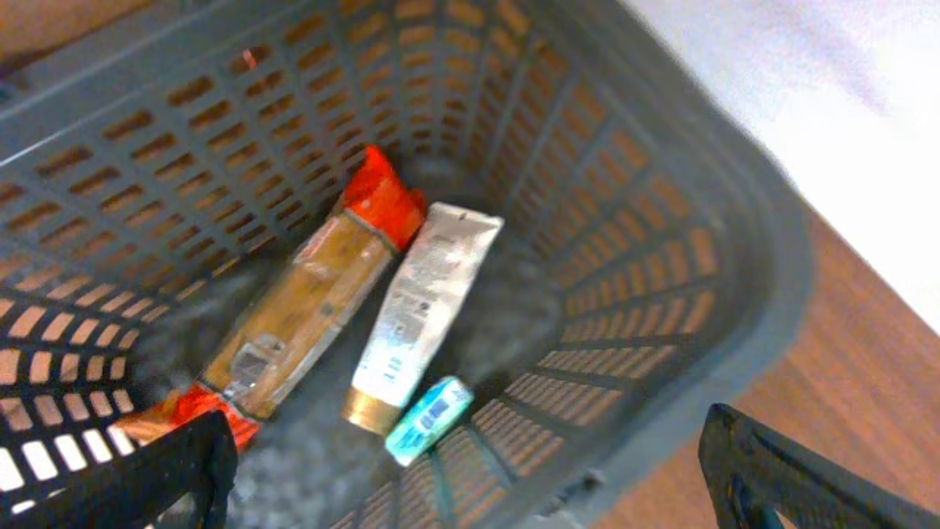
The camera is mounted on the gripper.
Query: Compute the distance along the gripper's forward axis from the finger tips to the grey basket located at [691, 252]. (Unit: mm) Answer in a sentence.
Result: The remaining forward travel before the fingers are even with the grey basket located at [691, 252] is 161 mm.
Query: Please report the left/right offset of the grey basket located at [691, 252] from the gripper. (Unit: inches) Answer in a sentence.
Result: Centering the tool tip on the grey basket located at [691, 252] calls for a sideways translation of 4.6 in to the right.
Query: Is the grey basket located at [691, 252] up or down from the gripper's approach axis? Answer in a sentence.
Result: In the gripper frame, the vertical direction toward the grey basket located at [691, 252] is down.
